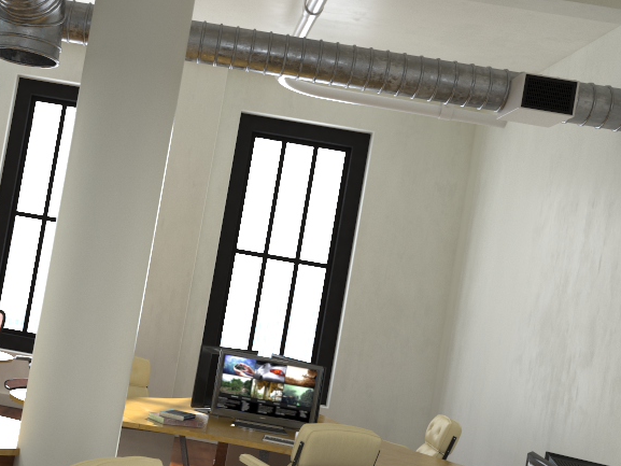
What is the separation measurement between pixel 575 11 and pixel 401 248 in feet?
14.3

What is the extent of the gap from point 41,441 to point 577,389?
4780 mm

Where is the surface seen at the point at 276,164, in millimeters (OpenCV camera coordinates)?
(-715, -1383, 19469)

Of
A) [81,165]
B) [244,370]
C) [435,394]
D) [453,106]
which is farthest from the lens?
[435,394]

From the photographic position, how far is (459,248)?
11.7 metres

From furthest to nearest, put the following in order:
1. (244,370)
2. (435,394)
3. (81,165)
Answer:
1. (435,394)
2. (244,370)
3. (81,165)

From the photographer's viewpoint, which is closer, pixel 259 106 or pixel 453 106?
pixel 453 106

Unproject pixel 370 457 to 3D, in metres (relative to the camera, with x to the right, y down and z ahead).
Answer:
(0.37, 1.42, 6.19)

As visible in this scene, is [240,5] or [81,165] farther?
[240,5]

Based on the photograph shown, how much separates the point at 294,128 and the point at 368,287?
2.11m

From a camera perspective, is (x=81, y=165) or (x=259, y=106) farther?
(x=259, y=106)

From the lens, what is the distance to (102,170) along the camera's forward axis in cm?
466

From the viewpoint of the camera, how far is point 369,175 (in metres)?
11.7

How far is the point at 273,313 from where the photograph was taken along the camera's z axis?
63.7 feet

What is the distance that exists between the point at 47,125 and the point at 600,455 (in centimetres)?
1279

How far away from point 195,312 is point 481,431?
11.4 feet

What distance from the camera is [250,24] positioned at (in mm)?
9656

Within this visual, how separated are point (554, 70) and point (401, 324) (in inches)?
136

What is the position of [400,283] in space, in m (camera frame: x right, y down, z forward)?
(1.03, 0.60, 11.64)

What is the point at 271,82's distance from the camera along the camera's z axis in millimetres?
11562

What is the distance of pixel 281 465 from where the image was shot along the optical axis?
8.61 metres

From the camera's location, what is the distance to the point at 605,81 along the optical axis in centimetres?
856

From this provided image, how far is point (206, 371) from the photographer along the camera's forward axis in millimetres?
7578
